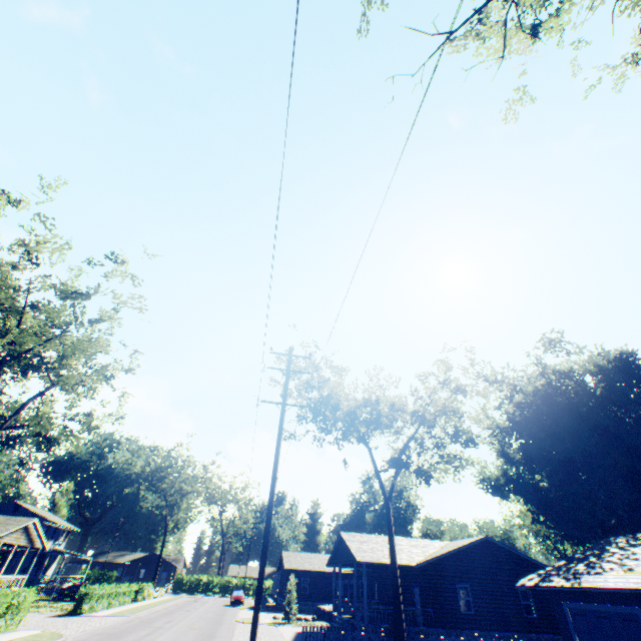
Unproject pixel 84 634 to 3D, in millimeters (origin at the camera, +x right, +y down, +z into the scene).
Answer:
(-13810, 18384, 18766)

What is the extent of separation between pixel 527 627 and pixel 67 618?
34.0 meters

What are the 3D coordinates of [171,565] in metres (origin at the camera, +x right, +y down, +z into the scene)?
(-35.47, 58.40, 76.44)

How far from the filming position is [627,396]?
36.5 m

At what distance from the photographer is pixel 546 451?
35281 millimetres

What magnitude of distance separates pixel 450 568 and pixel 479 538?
3341 millimetres

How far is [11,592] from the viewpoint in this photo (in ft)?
56.9

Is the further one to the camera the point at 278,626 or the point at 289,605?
the point at 289,605

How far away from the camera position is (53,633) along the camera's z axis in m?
18.0

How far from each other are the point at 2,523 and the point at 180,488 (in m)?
26.3

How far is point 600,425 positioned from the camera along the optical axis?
3334cm

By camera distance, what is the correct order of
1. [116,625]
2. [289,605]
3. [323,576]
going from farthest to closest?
[323,576] → [289,605] → [116,625]

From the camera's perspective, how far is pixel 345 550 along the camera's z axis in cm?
2836

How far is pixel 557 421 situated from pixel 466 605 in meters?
21.0

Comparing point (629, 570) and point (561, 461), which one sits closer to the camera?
point (629, 570)

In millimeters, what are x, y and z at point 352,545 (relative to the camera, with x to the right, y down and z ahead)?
(2541, 18109, 25812)

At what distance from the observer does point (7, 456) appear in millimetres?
52938

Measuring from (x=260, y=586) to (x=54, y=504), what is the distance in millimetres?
92680

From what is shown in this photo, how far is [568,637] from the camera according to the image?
13195mm

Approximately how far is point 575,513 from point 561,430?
766cm

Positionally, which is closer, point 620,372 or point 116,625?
point 116,625

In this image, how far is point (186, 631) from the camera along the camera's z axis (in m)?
22.0

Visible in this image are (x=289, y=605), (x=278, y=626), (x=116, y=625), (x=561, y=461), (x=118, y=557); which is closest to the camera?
(x=116, y=625)
